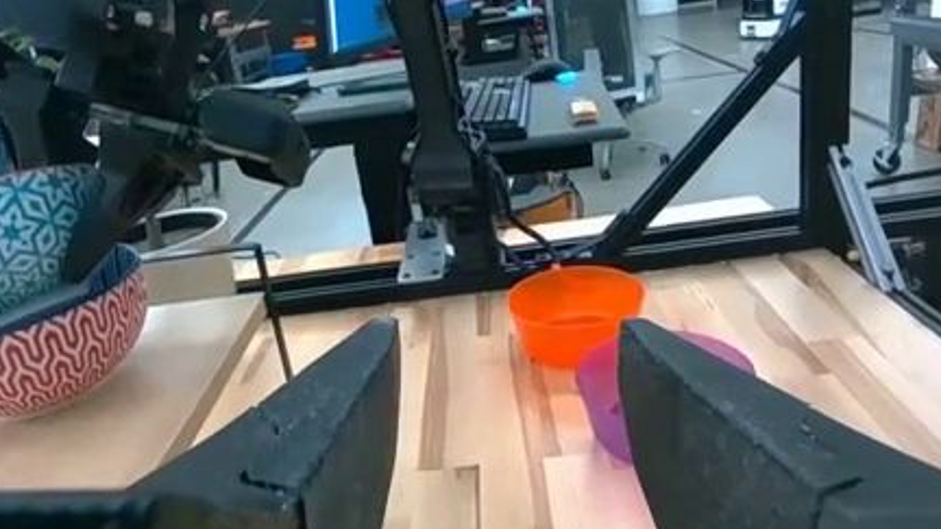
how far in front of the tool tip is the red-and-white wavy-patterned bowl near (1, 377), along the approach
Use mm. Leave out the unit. 171
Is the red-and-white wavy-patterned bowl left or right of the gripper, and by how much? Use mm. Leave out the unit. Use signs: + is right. -208
